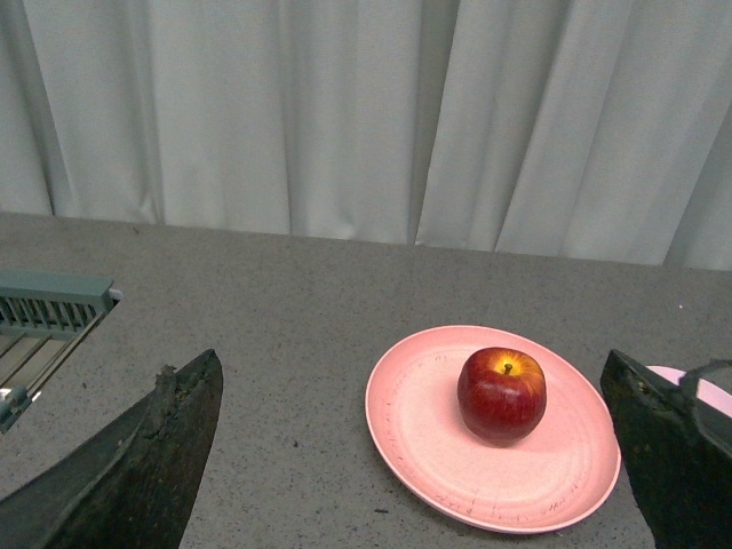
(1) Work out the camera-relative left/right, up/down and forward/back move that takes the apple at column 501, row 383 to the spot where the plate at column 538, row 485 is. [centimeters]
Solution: right: 3.2, down: 8.7, forward: 0.1
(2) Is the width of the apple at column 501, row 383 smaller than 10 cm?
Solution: yes
